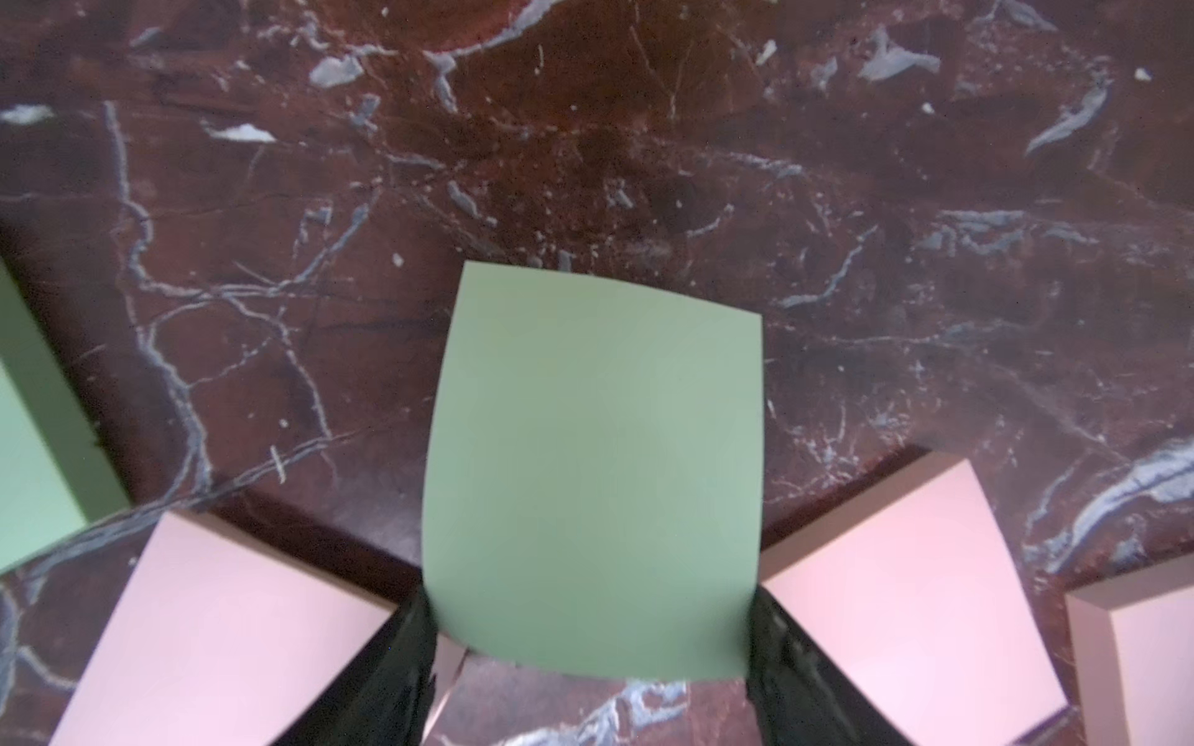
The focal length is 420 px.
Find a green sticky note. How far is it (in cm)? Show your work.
Position in the image: (594, 485)
Edge pixels: (428, 457), (761, 495)
Span in pixels = sqrt((761 - 428)**2 + (495 - 457)**2) = 335 px
Actual span ~ 7.5 cm
Distance = focal length * actual span / span in pixels = 420 * 7.5 / 335 = 9.4 cm
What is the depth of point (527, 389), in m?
0.095
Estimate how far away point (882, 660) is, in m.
0.118
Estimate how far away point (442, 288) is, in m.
0.113
